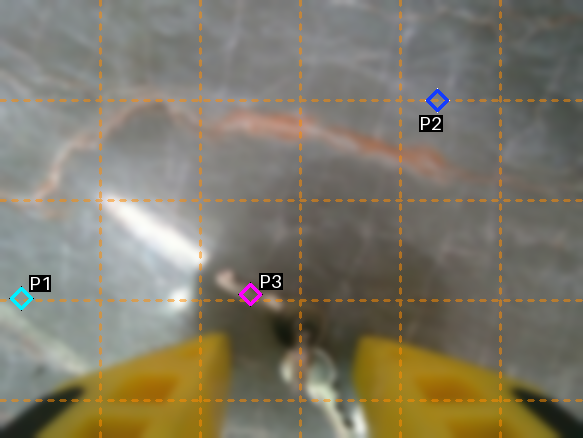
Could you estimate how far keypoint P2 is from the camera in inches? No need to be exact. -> 3
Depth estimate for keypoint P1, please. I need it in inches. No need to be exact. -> 4
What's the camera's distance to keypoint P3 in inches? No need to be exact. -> 4
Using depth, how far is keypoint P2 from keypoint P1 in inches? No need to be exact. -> 5
